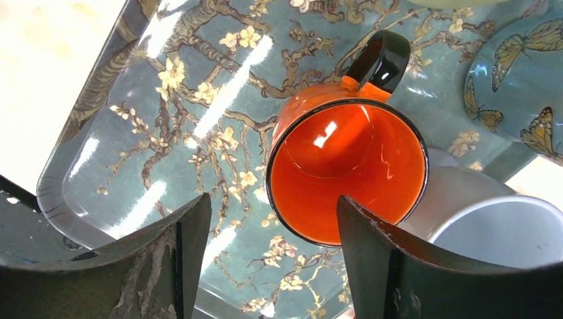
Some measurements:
Q1. Which sits in front relative to the camera, the spot at (109, 118) or the spot at (480, 218)?
(1) the spot at (480, 218) (2) the spot at (109, 118)
A1. 1

Q2. I'm wondering how far the spot at (480, 218) is from the spot at (335, 83).
(1) 0.141 metres (2) 0.066 metres
A2. 1

Q3. i need the depth for the spot at (358, 171)
(1) 0.225 metres (2) 0.398 metres
A3. 1

Q4. depth of the spot at (335, 83)
(1) 0.066 metres (2) 0.097 metres (3) 0.210 metres (4) 0.143 metres
A4. 3

Q5. In this picture, how far from the camera is the spot at (535, 42)?
(1) 0.095 metres (2) 0.270 metres (3) 0.160 metres (4) 0.454 metres
A5. 3

